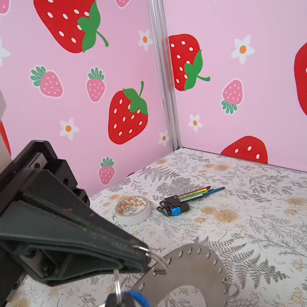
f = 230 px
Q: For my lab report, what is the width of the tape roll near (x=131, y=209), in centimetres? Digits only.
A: 9.6
